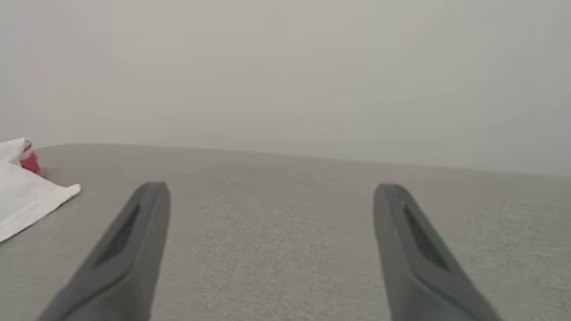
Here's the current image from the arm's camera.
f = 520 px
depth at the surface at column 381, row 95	0.627 meters
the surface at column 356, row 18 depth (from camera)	0.592 meters
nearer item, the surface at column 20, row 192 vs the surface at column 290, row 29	the surface at column 20, row 192
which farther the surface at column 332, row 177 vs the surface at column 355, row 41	the surface at column 355, row 41
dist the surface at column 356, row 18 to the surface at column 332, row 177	0.223 meters
